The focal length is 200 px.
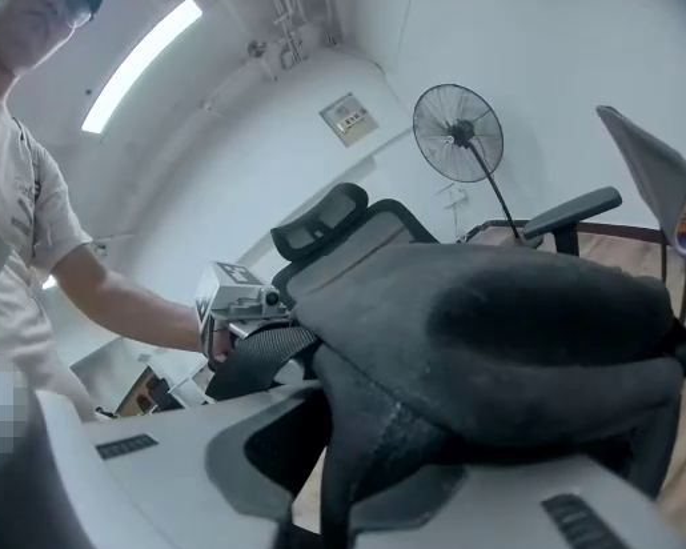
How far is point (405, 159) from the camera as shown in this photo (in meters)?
2.086

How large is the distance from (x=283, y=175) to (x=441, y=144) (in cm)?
168.6

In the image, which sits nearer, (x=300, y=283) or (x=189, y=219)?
(x=300, y=283)

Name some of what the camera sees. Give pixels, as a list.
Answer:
- grey plastic chair [646,161]

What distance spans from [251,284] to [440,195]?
2.468m

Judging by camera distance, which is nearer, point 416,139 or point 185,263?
point 416,139

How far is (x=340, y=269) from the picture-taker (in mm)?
593

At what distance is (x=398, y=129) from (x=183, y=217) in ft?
9.734

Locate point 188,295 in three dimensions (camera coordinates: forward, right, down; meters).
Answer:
(2.548, -2.286, 0.291)

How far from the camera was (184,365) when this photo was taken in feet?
9.053

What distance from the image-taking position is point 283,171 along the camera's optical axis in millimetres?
2152

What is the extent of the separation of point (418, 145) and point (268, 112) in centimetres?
181.8

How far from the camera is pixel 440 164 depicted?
1.538 metres

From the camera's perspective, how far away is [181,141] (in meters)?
1.873

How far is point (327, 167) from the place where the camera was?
6.989 feet

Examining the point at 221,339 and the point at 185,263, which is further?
the point at 185,263

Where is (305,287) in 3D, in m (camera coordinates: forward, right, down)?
(0.563, -0.106, 0.036)

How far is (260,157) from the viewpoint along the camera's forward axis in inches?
83.36
